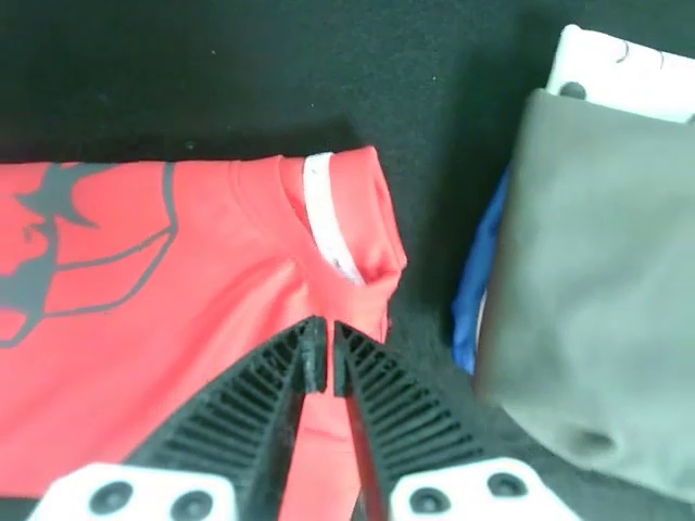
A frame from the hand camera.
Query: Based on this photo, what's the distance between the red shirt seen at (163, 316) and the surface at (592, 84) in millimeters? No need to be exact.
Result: 195
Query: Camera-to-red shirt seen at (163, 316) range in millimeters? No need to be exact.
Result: 204
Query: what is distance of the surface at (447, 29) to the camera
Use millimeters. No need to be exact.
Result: 224
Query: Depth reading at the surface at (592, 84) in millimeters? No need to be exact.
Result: 191
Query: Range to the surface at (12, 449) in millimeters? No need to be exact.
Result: 214
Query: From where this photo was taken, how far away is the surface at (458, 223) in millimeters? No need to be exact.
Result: 229
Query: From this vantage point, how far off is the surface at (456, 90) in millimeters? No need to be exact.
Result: 226
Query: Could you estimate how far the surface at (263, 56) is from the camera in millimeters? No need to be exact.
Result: 222
